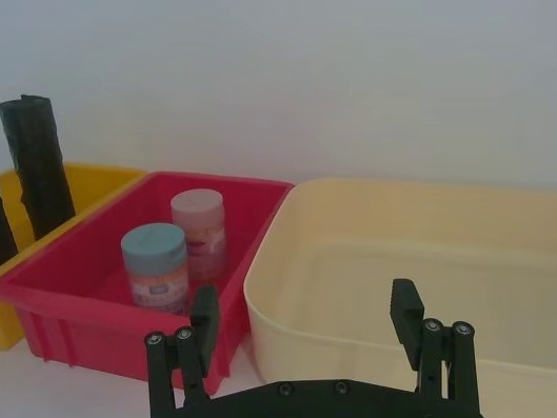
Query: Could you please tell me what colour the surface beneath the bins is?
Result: White
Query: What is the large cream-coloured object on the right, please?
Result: A plastic bin or tub
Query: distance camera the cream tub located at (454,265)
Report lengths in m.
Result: 0.427 m
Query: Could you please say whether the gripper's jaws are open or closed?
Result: Open
